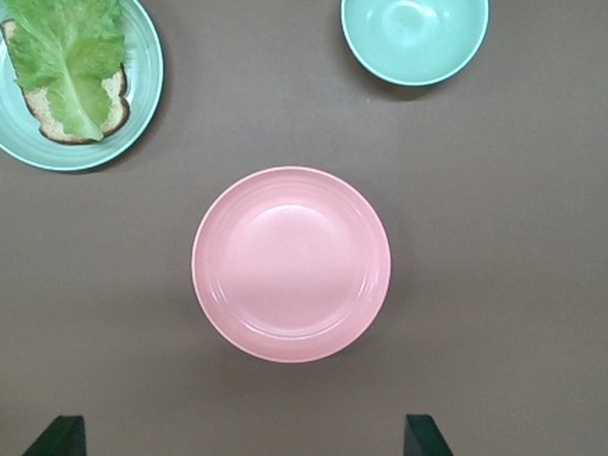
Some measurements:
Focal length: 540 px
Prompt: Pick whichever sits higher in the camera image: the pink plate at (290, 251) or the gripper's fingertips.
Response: The pink plate at (290, 251).

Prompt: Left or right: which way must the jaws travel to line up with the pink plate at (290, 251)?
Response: Right.

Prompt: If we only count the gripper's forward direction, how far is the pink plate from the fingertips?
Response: Approximately 0.397 m.

